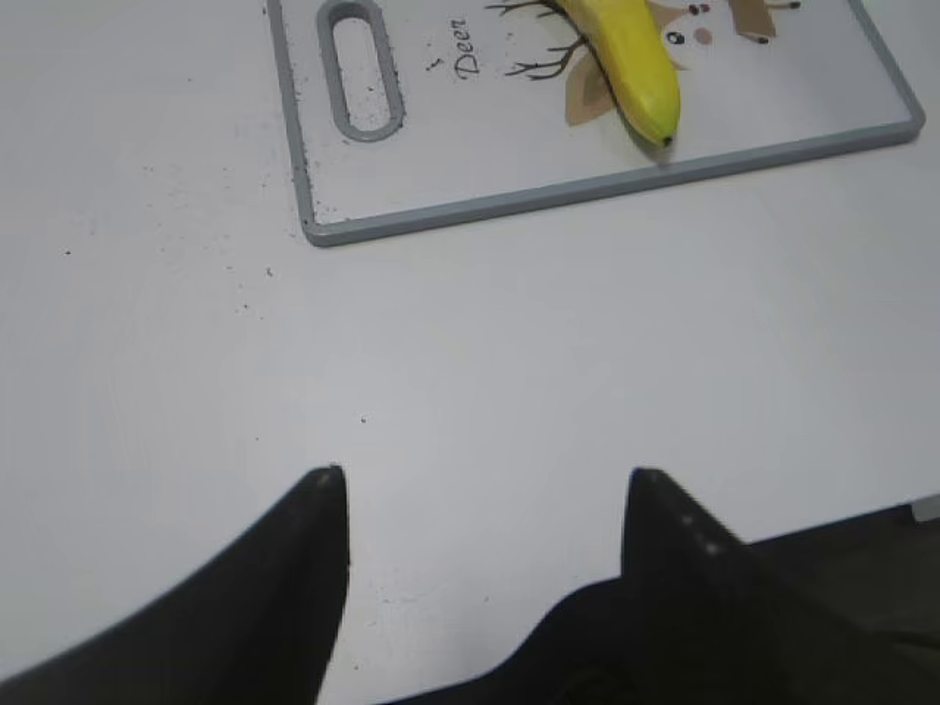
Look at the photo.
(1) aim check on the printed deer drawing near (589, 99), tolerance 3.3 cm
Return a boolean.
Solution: False
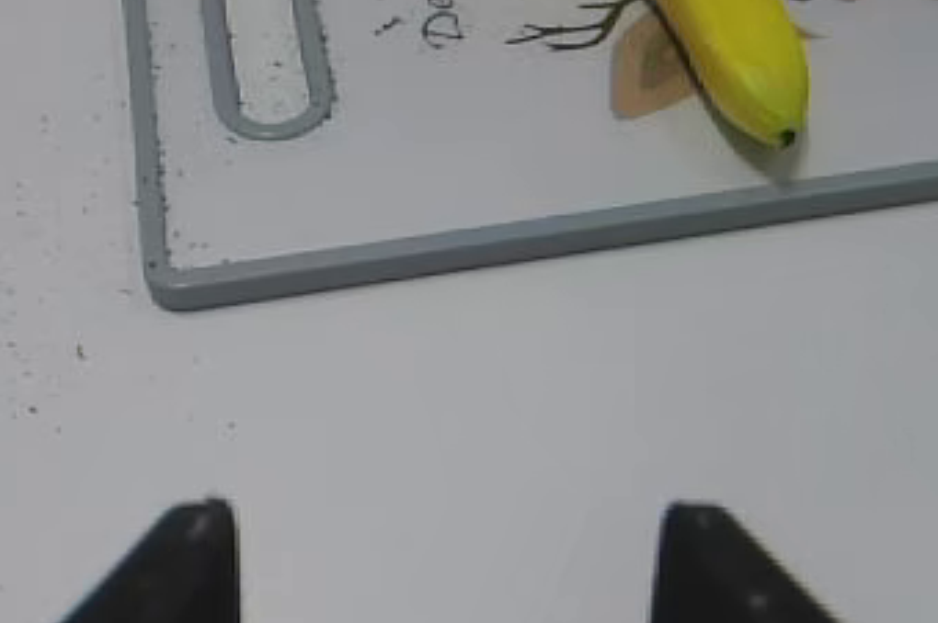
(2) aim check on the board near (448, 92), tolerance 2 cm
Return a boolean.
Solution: False
